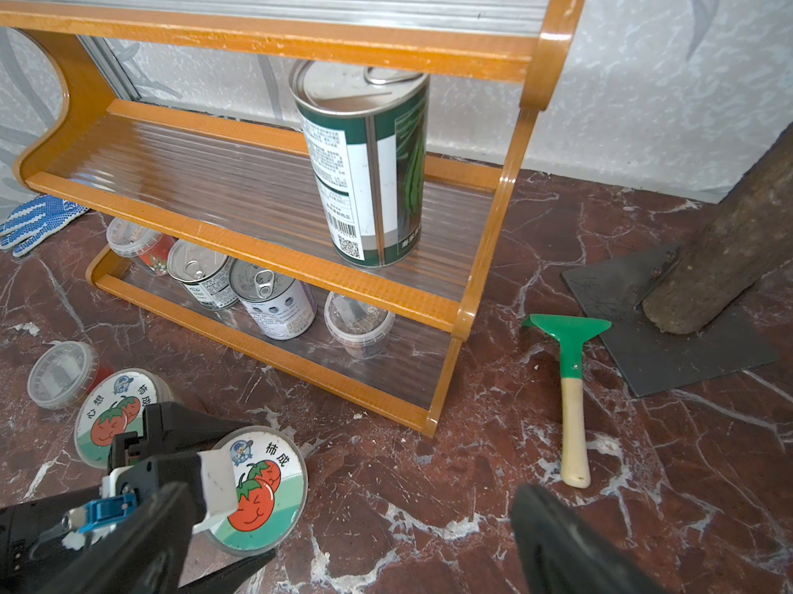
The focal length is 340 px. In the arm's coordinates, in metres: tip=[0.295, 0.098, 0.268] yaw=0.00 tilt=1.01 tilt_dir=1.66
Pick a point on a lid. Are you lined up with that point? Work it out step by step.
Lid: pixel (265, 455)
Going straight down, the gripper lands at: (390, 514)
Error right in the image ≈ -0.094 m
Error up in the image ≈ 0.036 m
Image right, in the arm's axes = (cos(yaw), sin(yaw)) = (cos(0.00), sin(0.00)) = (1.000, 0.000)
Image up, in the arm's axes = (-sin(yaw), cos(yaw)) = (0.000, 1.000)
Move = error right × image right + error up × image up = -0.094 × (1.000, 0.000) + 0.036 × (0.000, 1.000) = (-0.094, 0.036) m
Target = tip + move = (0.295, 0.098) + (-0.094, 0.036) = (0.201, 0.134) m
Distance to move = √((-0.094)² + 0.036²) = 0.101 m
Lined up (within 0.02 m)? 0.101 ≥ 0.02, so no
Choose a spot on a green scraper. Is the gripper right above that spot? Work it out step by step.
Green scraper: pixel (570, 329)
Going straight down, the gripper lands at: (390, 514)
Error right in the image ≈ 0.188 m
Error up in the image ≈ 0.148 m
Image right, in the arm's axes = (cos(yaw), sin(yaw)) = (cos(0.00), sin(0.00)) = (1.000, 0.000)
Image up, in the arm's axes = (-sin(yaw), cos(yaw)) = (0.000, 1.000)
Move = error right × image right + error up × image up = 0.188 × (1.000, 0.000) + 0.148 × (0.000, 1.000) = (0.188, 0.148) m
Target = tip + move = (0.295, 0.098) + (0.188, 0.148) = (0.483, 0.246) m
Distance to move = √(0.188² + 0.148²) = 0.239 m
Lined up (within 0.02 m)? 0.239 ≥ 0.02, so no
